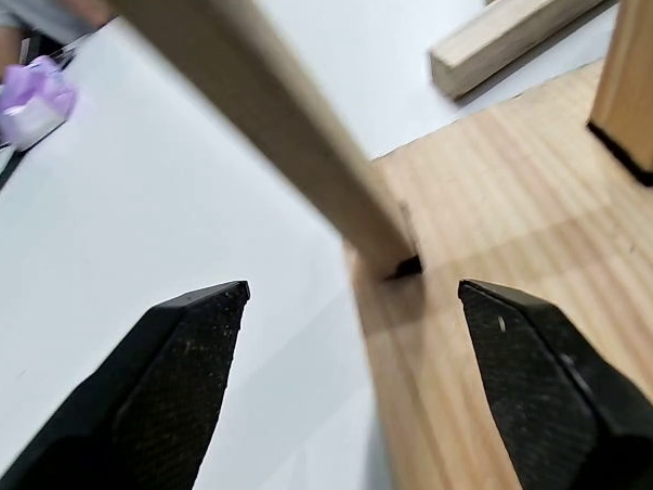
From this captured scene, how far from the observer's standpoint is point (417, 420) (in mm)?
117

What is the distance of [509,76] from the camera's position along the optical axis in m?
0.200

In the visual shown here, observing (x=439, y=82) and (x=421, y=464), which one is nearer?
(x=421, y=464)

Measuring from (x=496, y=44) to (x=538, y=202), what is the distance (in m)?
0.107

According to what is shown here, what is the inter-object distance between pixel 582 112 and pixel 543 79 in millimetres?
38

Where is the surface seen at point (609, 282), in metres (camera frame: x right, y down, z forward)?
(0.104, 0.014, 0.116)

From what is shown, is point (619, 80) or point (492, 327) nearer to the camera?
point (492, 327)

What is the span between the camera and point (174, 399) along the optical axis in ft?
0.202

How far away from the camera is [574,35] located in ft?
0.640

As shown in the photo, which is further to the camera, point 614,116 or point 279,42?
point 614,116

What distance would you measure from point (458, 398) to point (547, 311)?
66 millimetres

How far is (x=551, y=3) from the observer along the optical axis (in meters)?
0.184

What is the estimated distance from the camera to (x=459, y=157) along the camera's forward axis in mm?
179

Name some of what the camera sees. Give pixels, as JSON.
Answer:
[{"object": "crossbar", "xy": [279, 126]}]

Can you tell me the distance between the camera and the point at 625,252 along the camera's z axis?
0.390ft

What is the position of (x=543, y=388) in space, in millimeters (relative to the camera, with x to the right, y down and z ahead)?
(39, 26, 56)

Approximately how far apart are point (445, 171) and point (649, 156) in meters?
0.082

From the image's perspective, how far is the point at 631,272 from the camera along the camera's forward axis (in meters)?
0.114
